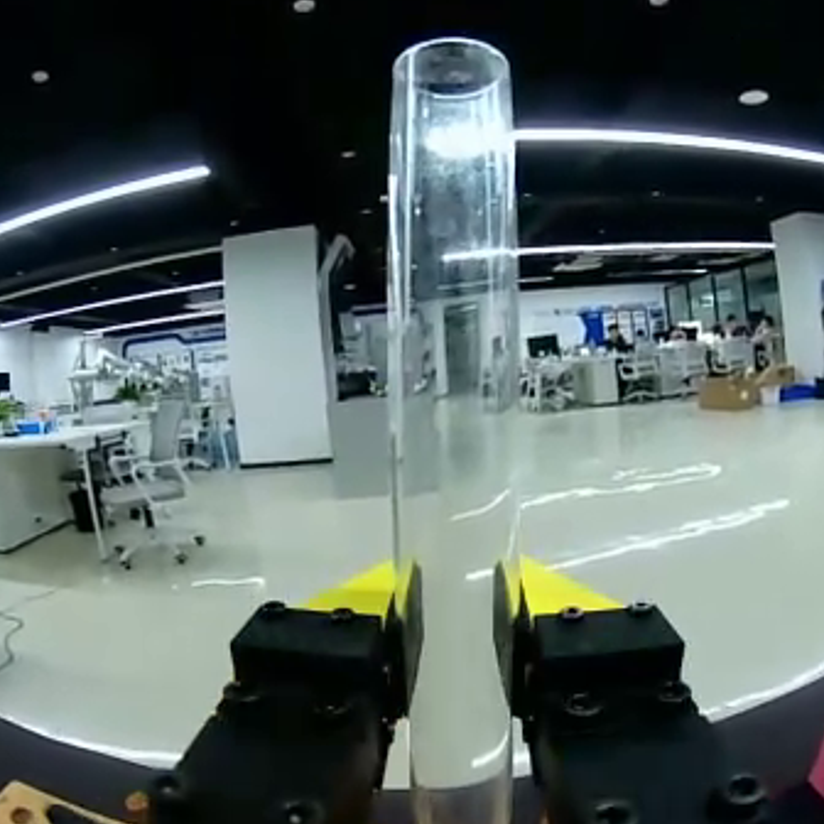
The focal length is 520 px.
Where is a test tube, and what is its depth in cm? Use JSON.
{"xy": [452, 158], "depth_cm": 9.6}
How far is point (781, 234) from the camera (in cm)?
521.9
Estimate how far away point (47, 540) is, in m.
2.482
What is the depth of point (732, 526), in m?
2.407
